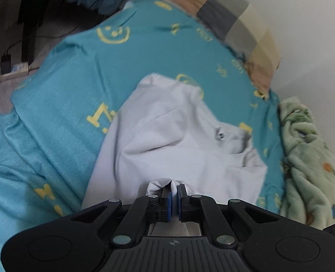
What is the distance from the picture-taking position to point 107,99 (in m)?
0.228

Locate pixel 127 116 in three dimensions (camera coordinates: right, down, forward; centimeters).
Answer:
(-4.5, -2.3, 19.5)

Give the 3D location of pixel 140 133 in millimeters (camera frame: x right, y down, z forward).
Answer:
(-28, -3, 179)

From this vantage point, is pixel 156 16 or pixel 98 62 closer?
pixel 98 62

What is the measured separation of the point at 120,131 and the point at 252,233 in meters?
0.153

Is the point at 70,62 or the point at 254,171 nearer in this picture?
the point at 70,62

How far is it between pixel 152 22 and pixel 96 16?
654 millimetres

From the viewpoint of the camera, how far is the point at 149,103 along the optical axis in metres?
0.206

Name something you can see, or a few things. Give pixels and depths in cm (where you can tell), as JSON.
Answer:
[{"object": "white shirt", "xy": [173, 142]}, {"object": "checked pillow", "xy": [239, 26], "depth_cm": 68.2}, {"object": "blue bed", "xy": [61, 113], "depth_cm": 17.8}, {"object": "green blanket", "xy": [310, 161], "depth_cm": 48.3}]

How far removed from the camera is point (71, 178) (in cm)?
15.3

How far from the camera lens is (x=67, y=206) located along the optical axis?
0.459 ft

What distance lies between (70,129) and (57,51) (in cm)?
16.3

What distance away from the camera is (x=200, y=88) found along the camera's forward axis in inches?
15.52

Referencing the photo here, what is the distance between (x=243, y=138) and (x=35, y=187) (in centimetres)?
38.0

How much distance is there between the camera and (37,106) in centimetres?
16.4

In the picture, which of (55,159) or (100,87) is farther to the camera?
(100,87)

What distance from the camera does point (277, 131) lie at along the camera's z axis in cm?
69.4

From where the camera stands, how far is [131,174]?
0.162 metres
